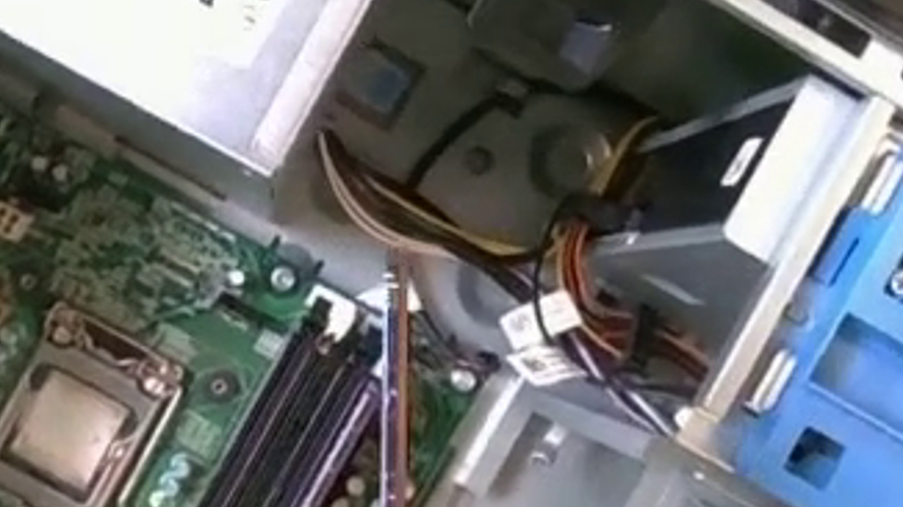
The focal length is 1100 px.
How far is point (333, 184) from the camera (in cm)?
36.7
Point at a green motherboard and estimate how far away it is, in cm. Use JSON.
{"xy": [6, 361], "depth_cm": 37.8}
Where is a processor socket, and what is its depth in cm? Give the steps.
Pixel: (78, 425)
Endpoints: (16, 388), (146, 456)
Apparent size = sqrt((146 - 16)^2 + (456 - 388)^2) = 147 px
Physical size: about 5.0 cm
Distance from the camera = focal length * physical size / apparent size = 1100 * 5.0 / 147 = 37.4 cm
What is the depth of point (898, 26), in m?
0.227
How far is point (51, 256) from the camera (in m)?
0.378
